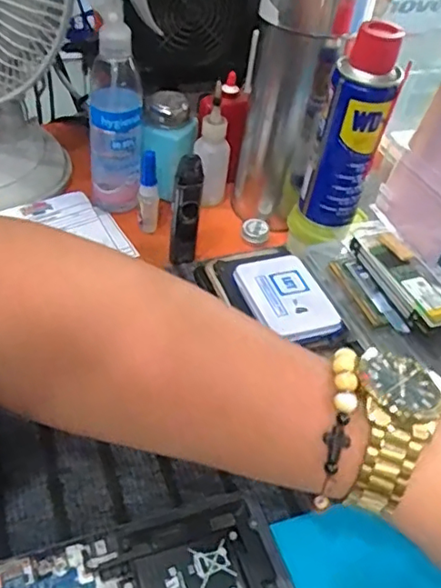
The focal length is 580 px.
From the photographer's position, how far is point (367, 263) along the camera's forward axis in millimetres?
457

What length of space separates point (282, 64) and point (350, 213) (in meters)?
0.144

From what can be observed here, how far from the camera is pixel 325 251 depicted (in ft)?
1.608

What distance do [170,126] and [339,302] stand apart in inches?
9.70

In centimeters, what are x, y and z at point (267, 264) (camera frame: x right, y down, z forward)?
(3.7, -2.4, 46.9)

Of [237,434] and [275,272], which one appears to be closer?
[237,434]

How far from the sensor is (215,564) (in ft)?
1.113

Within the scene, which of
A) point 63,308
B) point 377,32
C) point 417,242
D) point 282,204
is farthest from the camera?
point 282,204

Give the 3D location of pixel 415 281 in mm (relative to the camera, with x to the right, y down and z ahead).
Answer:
(139, -10, 430)

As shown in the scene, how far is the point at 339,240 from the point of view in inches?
20.07

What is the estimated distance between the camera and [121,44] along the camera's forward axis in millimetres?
473

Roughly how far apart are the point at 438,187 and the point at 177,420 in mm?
282

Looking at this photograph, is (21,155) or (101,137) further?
(21,155)

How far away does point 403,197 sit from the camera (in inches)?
18.45

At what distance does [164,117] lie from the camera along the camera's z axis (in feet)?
1.823

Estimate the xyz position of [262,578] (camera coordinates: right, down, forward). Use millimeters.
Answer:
(22, 156, 341)

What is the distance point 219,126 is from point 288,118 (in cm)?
7.0

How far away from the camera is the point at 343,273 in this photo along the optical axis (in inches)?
18.20

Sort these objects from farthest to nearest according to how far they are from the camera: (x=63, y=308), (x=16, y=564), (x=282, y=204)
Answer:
1. (x=282, y=204)
2. (x=16, y=564)
3. (x=63, y=308)

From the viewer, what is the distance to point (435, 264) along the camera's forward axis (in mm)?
440

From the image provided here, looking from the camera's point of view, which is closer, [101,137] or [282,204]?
[101,137]

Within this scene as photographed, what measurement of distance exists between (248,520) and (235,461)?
0.334 feet

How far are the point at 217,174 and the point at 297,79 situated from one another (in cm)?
13.1
